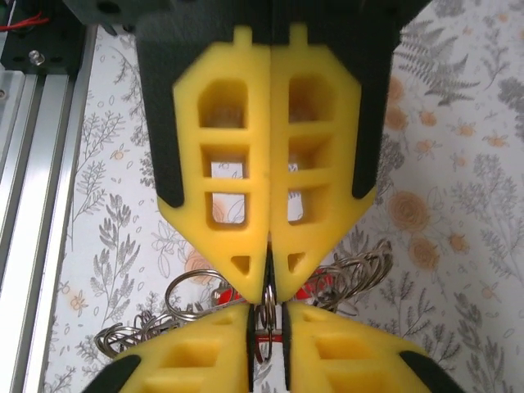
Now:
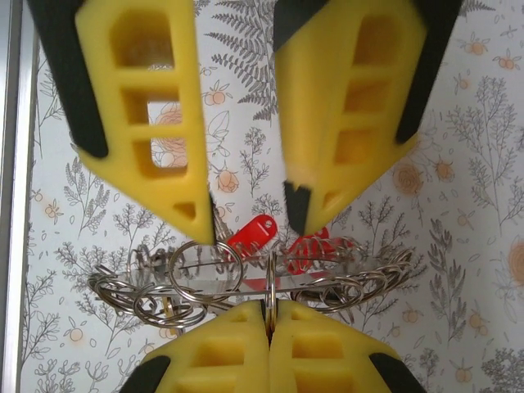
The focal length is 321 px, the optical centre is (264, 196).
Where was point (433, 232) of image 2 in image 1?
[459, 307]
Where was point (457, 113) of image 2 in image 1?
[459, 188]
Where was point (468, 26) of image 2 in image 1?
[454, 113]
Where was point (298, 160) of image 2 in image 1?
moved
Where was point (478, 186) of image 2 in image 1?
[495, 256]
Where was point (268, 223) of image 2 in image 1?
hidden
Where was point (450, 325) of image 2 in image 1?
out of view
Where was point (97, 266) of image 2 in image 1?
hidden
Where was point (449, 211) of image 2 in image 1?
[471, 284]
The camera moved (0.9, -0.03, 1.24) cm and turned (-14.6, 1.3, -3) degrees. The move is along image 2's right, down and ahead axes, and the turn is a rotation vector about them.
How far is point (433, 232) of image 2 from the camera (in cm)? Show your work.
In image 1: (459, 307)
Lens distortion: small
Corrected for the turn = (459, 307) rotated by (14.6, -1.3, 3) degrees = (435, 229)
Shift in y = 229 - 232 = -3 px, too small to triangulate
Depth by eye ~ 28.6 cm
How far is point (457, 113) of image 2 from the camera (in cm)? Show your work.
In image 1: (459, 188)
Lens distortion: small
Corrected for the turn = (459, 188) rotated by (14.6, -1.3, 3) degrees = (458, 115)
Shift in y = 115 - 113 = 2 px, too small to triangulate
Depth by eye ~ 30.3 cm
